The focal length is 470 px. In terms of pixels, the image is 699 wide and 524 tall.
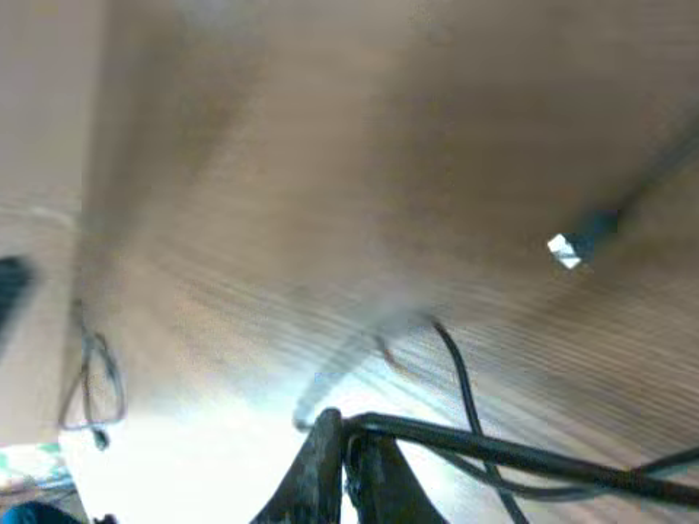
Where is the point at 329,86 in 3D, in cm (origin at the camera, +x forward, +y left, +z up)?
(31.4, 1.3, 11.7)

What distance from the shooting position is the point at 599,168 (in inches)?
6.99

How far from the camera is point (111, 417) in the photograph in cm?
62.3

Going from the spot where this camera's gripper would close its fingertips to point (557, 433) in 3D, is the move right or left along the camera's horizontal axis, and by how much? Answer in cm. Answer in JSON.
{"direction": "right", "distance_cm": 8.0}

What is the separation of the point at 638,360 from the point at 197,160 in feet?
1.383

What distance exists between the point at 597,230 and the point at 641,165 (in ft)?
0.089

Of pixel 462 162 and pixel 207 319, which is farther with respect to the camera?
pixel 207 319

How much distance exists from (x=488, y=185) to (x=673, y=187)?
0.243 feet

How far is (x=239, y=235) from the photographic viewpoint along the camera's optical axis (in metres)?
0.391

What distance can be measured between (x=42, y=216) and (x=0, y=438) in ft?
1.272

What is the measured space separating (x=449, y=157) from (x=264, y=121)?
0.194 meters

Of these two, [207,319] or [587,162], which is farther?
[207,319]

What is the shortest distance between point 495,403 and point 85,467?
2.363ft

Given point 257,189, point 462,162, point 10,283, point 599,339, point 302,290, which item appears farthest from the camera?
point 257,189

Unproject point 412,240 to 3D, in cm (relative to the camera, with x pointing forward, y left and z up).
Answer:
(24.7, -3.3, 1.1)

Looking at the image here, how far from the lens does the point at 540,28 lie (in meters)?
0.201

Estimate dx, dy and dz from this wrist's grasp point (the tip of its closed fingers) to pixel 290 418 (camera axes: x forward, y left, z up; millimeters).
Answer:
(221, 41, -70)

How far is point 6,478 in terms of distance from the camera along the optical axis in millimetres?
2323

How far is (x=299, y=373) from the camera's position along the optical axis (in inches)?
12.34

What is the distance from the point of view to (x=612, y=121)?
6.90 inches

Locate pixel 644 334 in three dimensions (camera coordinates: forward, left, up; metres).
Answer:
(0.162, -0.103, -0.025)

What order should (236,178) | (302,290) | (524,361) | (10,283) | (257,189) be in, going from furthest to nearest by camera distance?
(236,178), (257,189), (302,290), (10,283), (524,361)

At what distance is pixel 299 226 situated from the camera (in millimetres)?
328

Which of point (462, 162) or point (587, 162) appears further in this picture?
point (462, 162)

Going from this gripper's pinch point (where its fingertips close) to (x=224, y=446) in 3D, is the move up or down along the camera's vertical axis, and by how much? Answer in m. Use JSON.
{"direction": "down", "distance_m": 0.114}

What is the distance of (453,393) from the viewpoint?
0.220 m

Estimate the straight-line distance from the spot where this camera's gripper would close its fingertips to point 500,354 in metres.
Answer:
0.126
